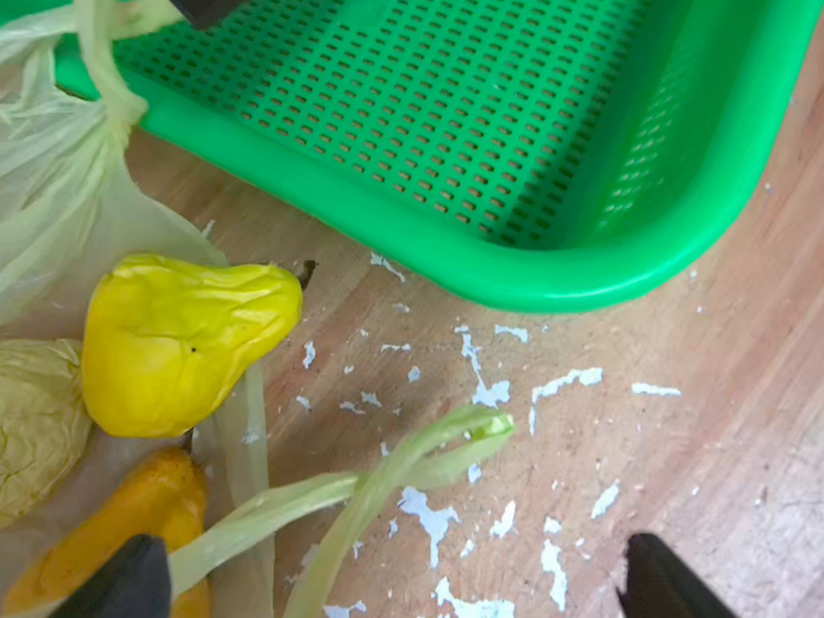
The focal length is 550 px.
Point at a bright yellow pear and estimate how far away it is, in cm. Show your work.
Position in the image: (187, 345)
Edges: (84, 340), (262, 357)
Size in pixels = √((262 - 84)² + (357 - 340)²) = 179 px
True size ≈ 6.6 cm
Distance from the camera = focal length × true size / size in pixels = 550 × 6.6 / 179 = 20.3 cm
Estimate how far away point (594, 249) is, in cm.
15.3
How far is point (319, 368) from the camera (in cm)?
25.0
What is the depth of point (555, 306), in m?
0.151
